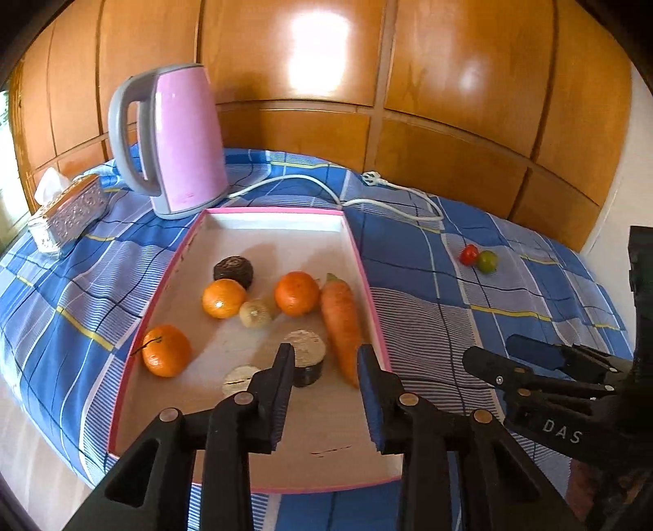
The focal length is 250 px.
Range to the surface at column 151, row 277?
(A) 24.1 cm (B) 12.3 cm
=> A
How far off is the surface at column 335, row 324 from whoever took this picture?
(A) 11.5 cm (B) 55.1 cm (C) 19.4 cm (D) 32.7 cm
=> C
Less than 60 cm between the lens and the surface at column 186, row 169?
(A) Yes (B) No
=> A
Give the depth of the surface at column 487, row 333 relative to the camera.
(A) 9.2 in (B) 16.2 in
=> A
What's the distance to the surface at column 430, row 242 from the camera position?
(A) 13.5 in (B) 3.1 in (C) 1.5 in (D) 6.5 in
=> A
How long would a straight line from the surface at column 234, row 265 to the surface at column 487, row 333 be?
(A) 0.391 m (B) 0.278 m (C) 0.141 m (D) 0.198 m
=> B
